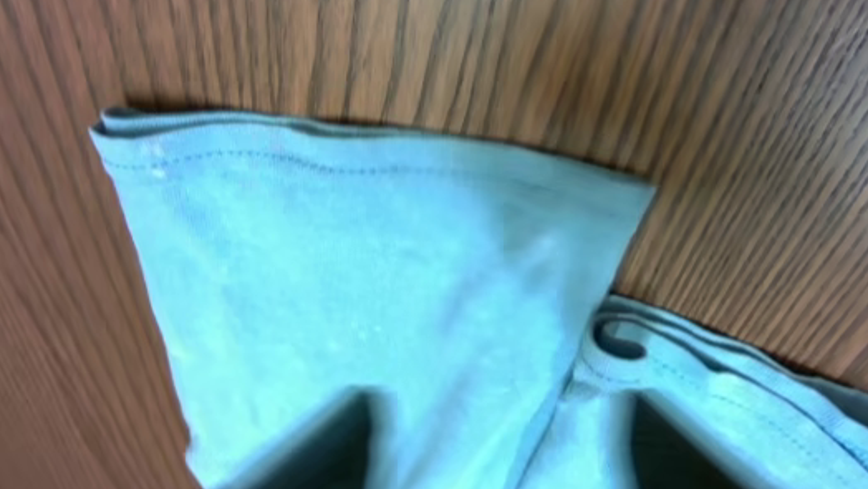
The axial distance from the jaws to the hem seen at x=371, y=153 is 6.2 cm.
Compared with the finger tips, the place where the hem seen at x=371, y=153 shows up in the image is higher.
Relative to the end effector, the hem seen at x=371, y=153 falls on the left.
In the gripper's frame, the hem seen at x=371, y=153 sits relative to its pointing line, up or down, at 2.8 cm up.
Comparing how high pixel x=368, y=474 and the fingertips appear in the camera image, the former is lower.
